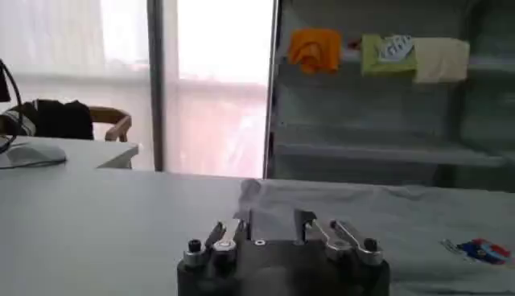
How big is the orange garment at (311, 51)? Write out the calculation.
True size ≈ 17.8 cm
Edge pixels: (289, 51), (339, 51)
Size in the image = 339 - 289 = 50 px
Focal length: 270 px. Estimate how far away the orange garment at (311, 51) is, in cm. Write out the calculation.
Depth = focal length * true size / size in the image = 270 * 17.8 / 50 = 96.1 cm
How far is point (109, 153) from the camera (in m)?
0.620
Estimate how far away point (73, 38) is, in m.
1.587
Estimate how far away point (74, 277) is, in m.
0.258
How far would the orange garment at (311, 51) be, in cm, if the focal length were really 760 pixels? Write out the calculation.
Depth = focal length * true size / size in the image = 760 * 17.8 / 50 = 270.6 cm
